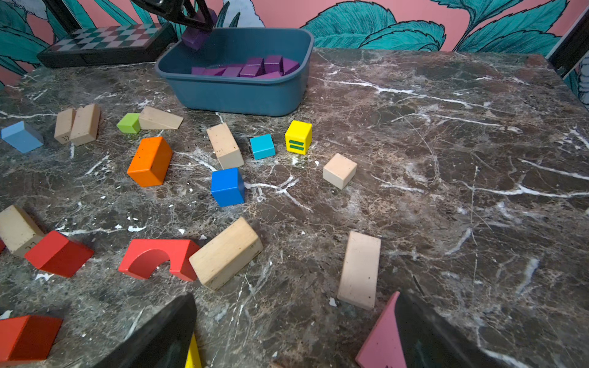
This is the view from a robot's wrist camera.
Query: In the wrist cam view, is the pink block at column 381, row 351 up or down from where the gripper points, and by how much, in millimeters? No need to be exact. Count up as positive.
Result: -80
Query: Under 70 mm from my fingertips to the red block at column 148, row 253? (Y/N)
Result: N
Query: Please state the horizontal and vertical adjustment that aligns the gripper's axis with the purple cube at column 273, row 62. Use millimeters. No need to be exact. Count right and up as positive.
Result: [-37, 114]
